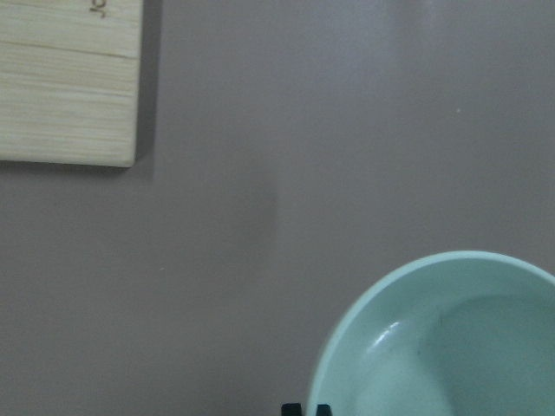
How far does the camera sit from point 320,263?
It's 30.3 cm away.
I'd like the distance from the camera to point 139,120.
The depth is 26.1 cm.
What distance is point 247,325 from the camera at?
About 28.6 cm from the camera.
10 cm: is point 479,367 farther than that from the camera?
Yes.
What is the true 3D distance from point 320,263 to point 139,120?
Just about 16.2 cm.
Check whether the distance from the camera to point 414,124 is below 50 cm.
Yes.
